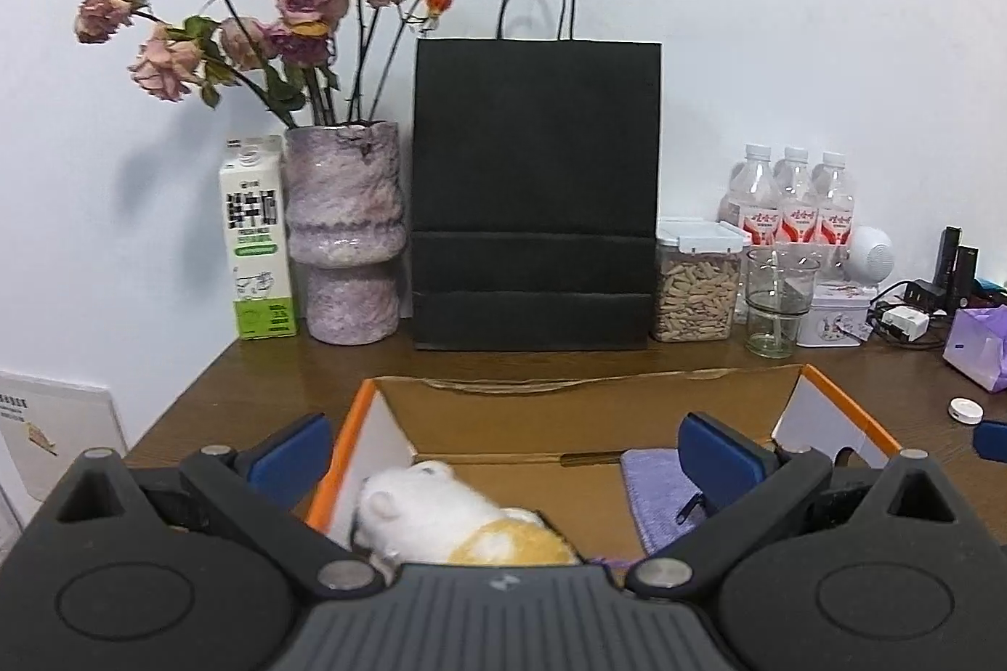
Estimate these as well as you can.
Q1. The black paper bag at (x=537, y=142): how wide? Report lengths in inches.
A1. That'd be about 9.9 inches.

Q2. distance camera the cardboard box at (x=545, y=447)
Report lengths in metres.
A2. That's 0.387 metres.

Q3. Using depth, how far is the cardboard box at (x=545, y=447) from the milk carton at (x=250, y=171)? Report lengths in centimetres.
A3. It's about 42.9 centimetres.

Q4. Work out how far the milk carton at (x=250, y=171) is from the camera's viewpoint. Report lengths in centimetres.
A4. Approximately 54.9 centimetres.

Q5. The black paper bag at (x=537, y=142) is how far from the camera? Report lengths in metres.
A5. It's 0.536 metres away.

